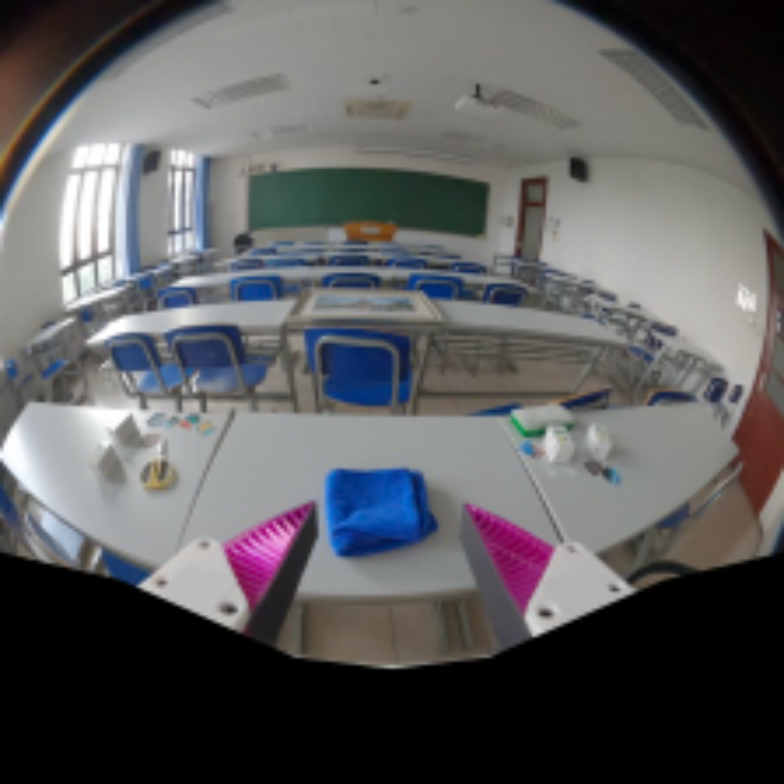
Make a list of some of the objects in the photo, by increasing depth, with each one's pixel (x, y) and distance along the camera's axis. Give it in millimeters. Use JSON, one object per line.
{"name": "white card stand", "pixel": [201, 579], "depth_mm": 65}
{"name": "white card stand", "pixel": [575, 582], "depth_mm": 69}
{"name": "blue towel", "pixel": [383, 509], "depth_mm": 424}
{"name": "blue chair", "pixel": [586, 400], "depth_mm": 759}
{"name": "blue chair", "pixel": [348, 365], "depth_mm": 1107}
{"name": "blue chair", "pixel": [218, 362], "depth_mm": 1141}
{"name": "framed picture", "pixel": [337, 302], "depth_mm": 1360}
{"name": "blue chair", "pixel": [187, 295], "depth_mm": 1714}
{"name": "blue chair", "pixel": [246, 288], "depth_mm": 1903}
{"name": "blue chair", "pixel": [446, 288], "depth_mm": 2057}
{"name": "blue chair", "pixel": [509, 295], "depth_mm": 2121}
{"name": "black wall speaker", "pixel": [579, 169], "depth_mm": 3296}
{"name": "green chalkboard", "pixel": [313, 197], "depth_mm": 5698}

